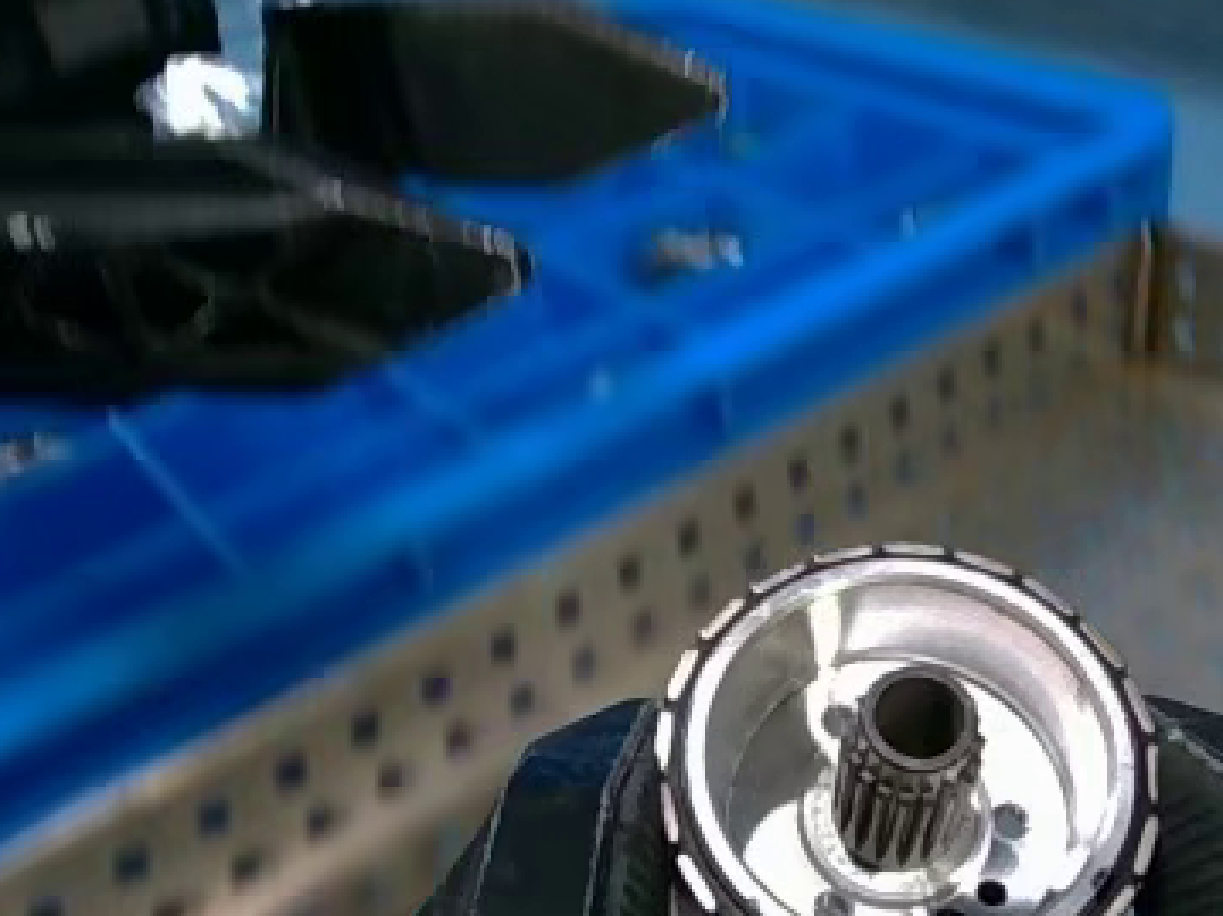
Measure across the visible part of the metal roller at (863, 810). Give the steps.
Real span: about 3.1 cm
Edges: (670, 831), (1154, 780)
Span in the image = sqrt((1154 - 670)^2 + (831 - 780)^2) = 487 px
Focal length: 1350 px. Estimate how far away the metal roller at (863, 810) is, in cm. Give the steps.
Distance = focal length * real span / span in the image = 1350 * 3.1 / 487 = 8.6 cm
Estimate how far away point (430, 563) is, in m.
0.245
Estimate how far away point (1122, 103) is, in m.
0.323
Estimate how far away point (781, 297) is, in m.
0.282
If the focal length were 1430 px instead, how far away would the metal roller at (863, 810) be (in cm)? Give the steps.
Distance = focal length * real span / span in the image = 1430 * 3.1 / 487 = 9.1 cm
